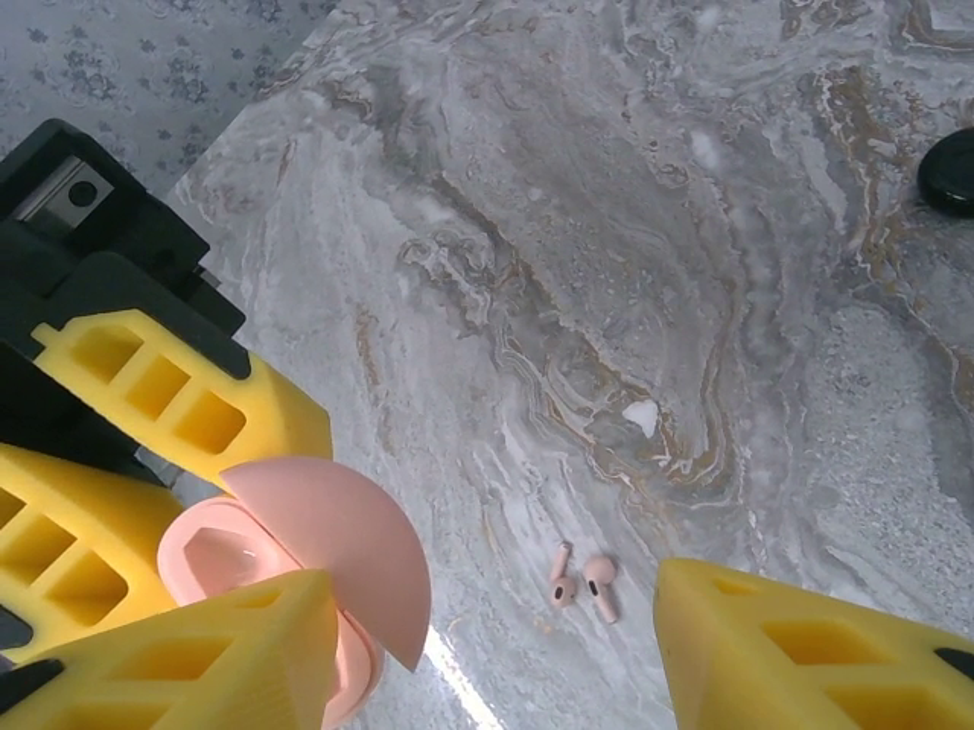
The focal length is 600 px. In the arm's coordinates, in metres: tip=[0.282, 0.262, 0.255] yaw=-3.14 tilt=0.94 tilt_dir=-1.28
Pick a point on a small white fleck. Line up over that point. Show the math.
Small white fleck: pixel (641, 414)
Where the gripper would land: (670, 617)
Error right in the image ≈ -0.003 m
Error up in the image ≈ 0.107 m
Image right, in the arm's axes = (cos(yaw), sin(yaw)) = (cos(-3.14), sin(-3.14)) = (-1.000, -0.002)
Image up, in the arm's axes = (-sin(yaw), cos(yaw)) = (0.002, -1.000)
Move = error right * image right + error up * image up = -0.003 * (-1.000, -0.002) + 0.107 * (0.002, -1.000) = (0.003, -0.107) m
Goal = tip + move = (0.282, 0.262) + (0.003, -0.107) = (0.285, 0.155) m
Length of the move = sqrt(0.003^2 + (-0.107)^2) = 0.107 m
Already lined up (within 0.02 m)? 0.107 >= 0.02, so no
